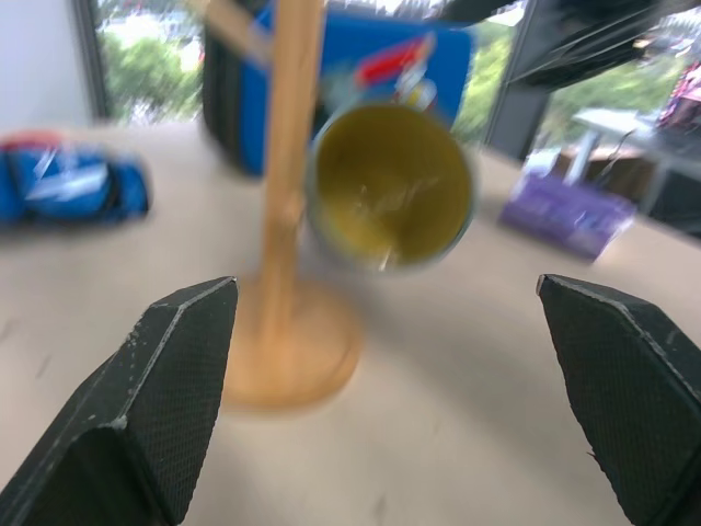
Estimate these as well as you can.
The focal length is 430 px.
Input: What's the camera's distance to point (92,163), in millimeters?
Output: 348mm
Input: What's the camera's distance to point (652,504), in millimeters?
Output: 63mm
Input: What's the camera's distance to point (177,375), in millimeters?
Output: 68mm
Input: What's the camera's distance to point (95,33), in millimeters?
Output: 836mm
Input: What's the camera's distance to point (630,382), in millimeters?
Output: 70mm
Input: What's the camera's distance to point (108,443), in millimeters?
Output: 55mm
